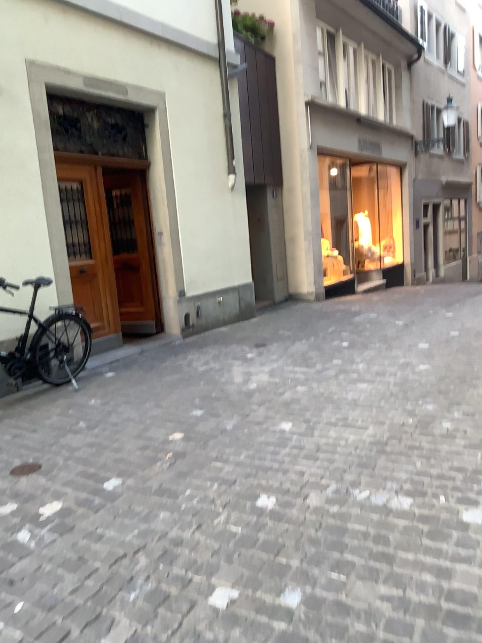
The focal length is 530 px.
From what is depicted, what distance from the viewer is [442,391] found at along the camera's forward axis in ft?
13.1

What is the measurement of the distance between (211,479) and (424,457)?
118 cm

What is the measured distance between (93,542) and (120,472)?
28.0 inches

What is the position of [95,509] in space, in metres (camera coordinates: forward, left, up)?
(2.74, 0.74, -1.00)

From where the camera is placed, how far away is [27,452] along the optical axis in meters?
3.52

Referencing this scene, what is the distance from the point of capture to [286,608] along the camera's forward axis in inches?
74.2

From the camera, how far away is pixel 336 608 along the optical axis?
6.11 ft

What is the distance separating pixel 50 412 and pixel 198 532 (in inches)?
89.2

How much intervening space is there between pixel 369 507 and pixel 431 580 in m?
0.56

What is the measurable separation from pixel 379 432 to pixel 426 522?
42.7 inches

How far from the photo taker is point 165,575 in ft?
7.06

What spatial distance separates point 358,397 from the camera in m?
4.14

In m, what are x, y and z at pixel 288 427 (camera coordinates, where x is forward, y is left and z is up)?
(3.64, -0.33, -0.77)

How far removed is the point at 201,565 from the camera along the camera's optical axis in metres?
2.19

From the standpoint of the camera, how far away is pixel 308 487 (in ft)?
9.03

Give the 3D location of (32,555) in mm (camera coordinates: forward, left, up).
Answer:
(2393, 929, -1078)

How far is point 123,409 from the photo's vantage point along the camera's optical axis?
4223mm
